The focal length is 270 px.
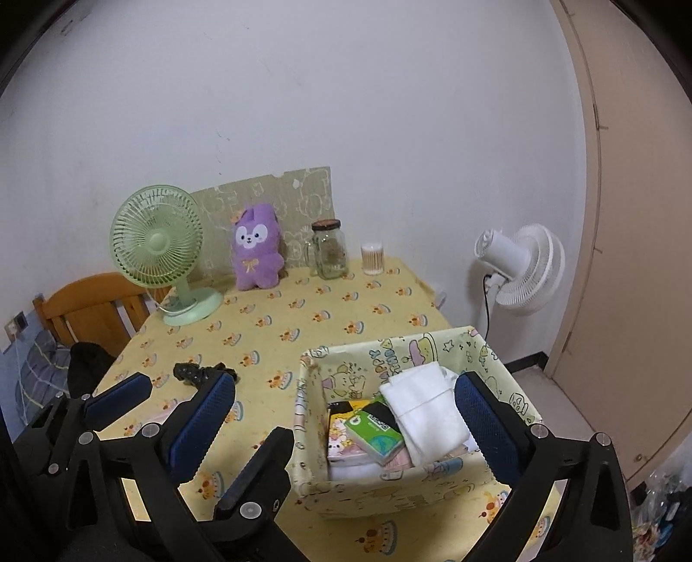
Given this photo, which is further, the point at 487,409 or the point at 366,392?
the point at 366,392

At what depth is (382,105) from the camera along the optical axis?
59.0 centimetres

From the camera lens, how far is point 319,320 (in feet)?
1.686

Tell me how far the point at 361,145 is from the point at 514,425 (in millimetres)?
735

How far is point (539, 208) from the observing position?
76.3 cm

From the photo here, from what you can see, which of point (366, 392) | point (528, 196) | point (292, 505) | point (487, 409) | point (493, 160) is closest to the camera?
point (487, 409)

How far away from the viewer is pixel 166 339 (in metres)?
0.497

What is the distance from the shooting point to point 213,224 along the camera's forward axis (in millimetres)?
692

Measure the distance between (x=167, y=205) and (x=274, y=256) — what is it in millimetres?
306

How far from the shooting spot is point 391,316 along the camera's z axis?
0.501 m

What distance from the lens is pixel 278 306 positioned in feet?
1.915

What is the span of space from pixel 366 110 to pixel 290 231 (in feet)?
1.350

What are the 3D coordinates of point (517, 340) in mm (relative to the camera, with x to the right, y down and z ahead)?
(828, 202, 1069)

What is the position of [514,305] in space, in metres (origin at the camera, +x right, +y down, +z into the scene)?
(0.484, 0.023, 0.647)

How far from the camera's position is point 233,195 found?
2.177ft

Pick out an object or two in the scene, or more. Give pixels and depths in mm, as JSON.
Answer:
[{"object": "cartoon-printed fabric box", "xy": [415, 488], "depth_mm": 154}]

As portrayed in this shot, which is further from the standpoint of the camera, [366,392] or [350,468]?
[366,392]

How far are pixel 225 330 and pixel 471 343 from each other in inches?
18.08
